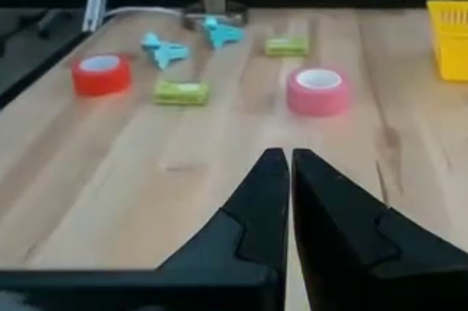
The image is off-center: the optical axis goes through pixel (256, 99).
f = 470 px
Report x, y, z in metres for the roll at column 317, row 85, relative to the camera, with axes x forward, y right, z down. 0.458, 0.064, -0.009
